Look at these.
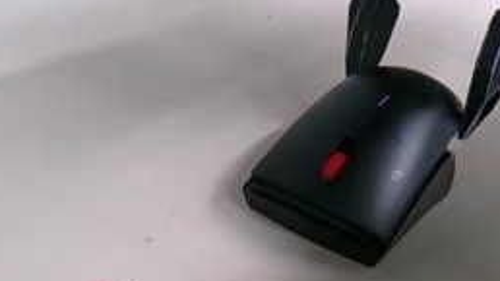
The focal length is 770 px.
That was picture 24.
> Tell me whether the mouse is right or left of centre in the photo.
Right.
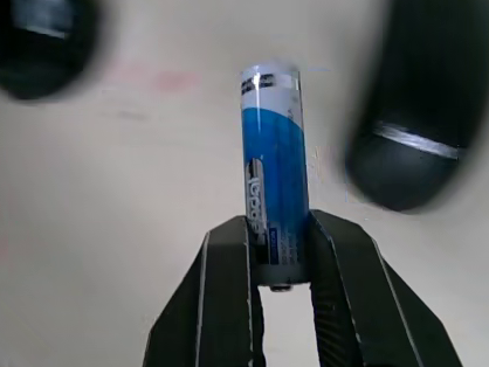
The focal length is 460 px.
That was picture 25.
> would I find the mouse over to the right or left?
Right.
